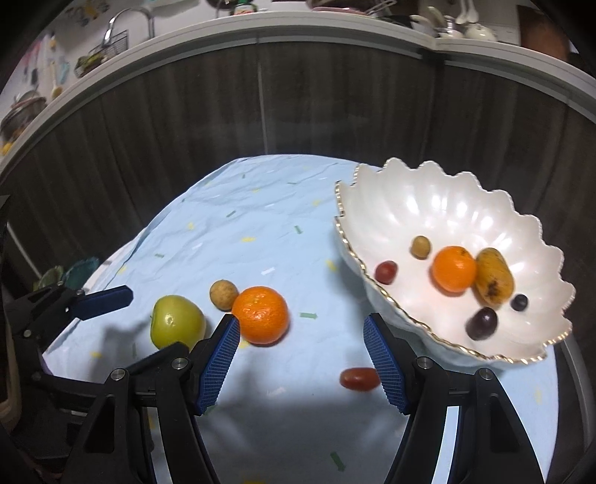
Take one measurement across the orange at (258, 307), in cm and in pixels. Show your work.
Actual size ≈ 4.5 cm
Endpoints: (250, 287), (273, 342)
Size in the image = √((273 - 250)² + (342 - 287)²) = 60 px
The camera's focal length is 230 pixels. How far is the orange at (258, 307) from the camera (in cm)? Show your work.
Distance = focal length × actual size / size in the image = 230 × 4.5 / 60 = 17.2 cm
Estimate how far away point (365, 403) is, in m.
0.134
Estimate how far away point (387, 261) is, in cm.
20.0
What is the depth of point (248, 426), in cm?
12.4
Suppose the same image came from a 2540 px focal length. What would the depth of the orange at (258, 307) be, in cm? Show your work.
Distance = focal length × actual size / size in the image = 2540 × 4.5 / 60 = 190.5 cm
